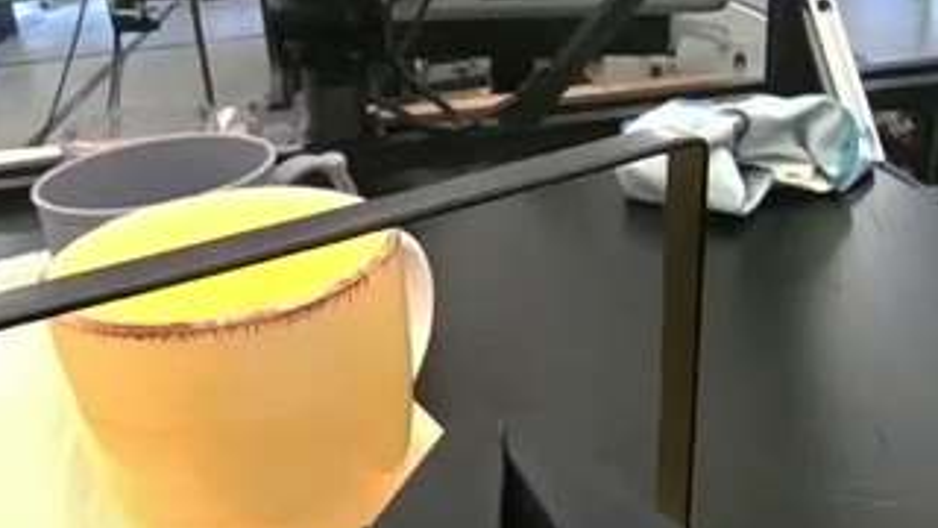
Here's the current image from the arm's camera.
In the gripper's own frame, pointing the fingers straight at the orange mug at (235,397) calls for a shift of 0.048 meters left and 0.034 meters down.
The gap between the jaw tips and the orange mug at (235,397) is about 0.107 meters.
